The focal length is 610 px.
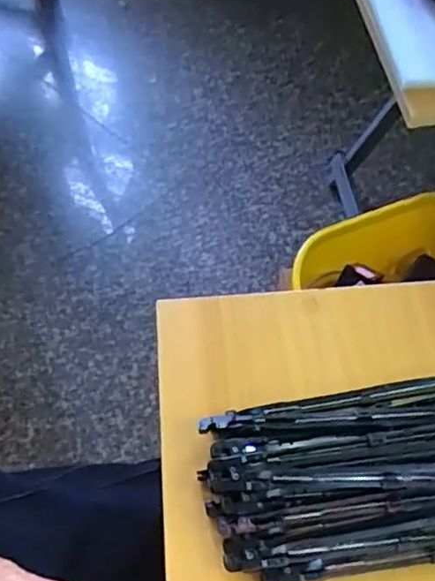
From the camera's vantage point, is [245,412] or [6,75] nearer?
[245,412]

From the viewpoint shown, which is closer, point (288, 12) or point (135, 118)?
point (135, 118)

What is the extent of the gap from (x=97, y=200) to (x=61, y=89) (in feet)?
1.015

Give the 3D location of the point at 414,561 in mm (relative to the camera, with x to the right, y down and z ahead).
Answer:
(94, 129, 275)

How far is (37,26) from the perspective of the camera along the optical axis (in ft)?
4.513

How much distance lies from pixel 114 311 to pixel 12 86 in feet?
2.014

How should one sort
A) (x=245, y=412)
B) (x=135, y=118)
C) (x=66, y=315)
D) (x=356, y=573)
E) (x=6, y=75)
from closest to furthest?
(x=356, y=573), (x=245, y=412), (x=66, y=315), (x=135, y=118), (x=6, y=75)

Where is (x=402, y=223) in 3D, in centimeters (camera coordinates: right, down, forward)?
(18.7, -6.5, 61.8)

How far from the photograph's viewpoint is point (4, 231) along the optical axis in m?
1.081

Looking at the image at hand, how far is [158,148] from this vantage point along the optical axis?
3.842 ft

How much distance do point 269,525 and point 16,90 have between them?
1.245 meters

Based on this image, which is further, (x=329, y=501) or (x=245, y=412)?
(x=245, y=412)

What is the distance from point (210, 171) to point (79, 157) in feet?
0.816

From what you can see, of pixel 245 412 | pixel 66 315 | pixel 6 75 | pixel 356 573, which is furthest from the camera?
pixel 6 75

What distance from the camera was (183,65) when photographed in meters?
1.299

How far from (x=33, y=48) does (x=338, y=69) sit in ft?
2.077

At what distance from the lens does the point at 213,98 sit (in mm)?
1252

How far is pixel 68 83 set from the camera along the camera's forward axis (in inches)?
51.43

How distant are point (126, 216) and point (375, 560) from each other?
900mm

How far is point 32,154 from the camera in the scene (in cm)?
119.5

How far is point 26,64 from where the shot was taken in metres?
1.353

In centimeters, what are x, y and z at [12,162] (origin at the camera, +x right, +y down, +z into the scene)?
(-37.4, -22.9, 117.2)

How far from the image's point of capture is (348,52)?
1.294m
